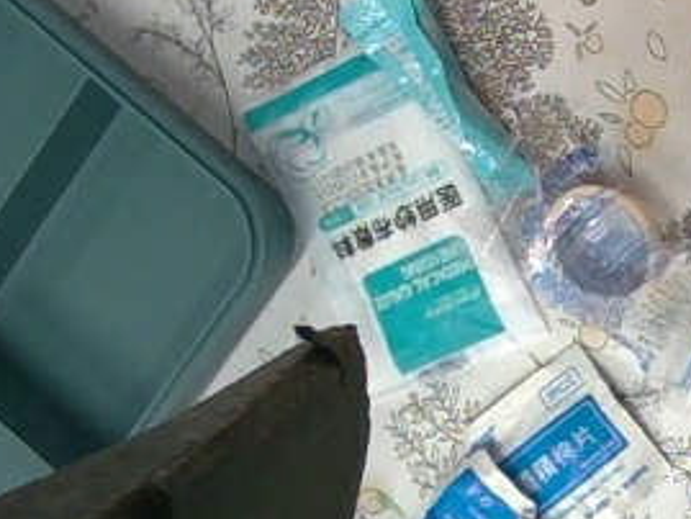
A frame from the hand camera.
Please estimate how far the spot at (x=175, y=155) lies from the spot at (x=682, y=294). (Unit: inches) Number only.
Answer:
6.4
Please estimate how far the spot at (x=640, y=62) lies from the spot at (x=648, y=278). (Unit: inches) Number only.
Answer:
2.4
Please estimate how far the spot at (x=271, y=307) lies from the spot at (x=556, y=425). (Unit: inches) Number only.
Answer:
3.8
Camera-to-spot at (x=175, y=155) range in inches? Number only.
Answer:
14.3
